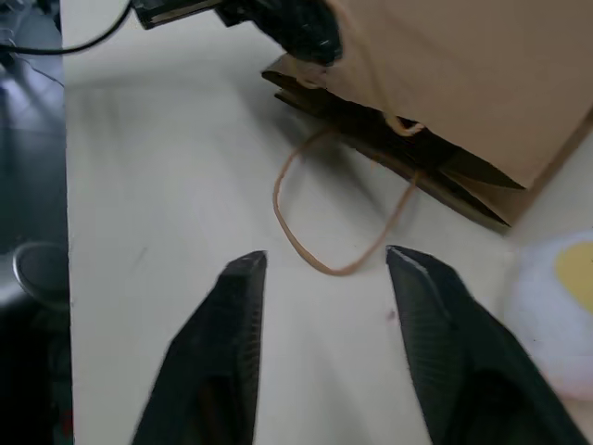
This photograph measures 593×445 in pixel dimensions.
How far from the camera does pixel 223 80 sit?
0.973 feet

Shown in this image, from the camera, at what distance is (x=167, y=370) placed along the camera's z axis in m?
0.063

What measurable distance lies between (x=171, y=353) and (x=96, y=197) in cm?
20.7

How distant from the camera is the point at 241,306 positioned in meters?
0.070

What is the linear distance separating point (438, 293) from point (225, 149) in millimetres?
209

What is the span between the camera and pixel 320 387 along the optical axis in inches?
5.97

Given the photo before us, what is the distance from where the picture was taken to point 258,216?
8.74 inches

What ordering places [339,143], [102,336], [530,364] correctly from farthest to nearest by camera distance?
[339,143] → [102,336] → [530,364]

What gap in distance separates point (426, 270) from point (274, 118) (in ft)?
0.710

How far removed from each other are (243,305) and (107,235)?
0.598 feet

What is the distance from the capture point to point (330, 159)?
249 mm

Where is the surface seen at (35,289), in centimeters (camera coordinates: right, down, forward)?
(-24.7, 6.5, 34.8)

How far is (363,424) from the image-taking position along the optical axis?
143 mm

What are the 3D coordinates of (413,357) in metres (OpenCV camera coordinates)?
(0.027, 0.030, 0.082)

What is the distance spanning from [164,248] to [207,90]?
144 millimetres

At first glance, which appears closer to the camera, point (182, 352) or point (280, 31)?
point (182, 352)

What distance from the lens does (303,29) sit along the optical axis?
16.8 centimetres

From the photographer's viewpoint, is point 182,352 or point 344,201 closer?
point 182,352

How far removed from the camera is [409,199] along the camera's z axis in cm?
22.6

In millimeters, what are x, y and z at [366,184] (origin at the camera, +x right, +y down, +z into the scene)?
(48, -25, 235)

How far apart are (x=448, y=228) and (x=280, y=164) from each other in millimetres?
113

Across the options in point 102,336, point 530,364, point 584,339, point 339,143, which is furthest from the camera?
point 339,143
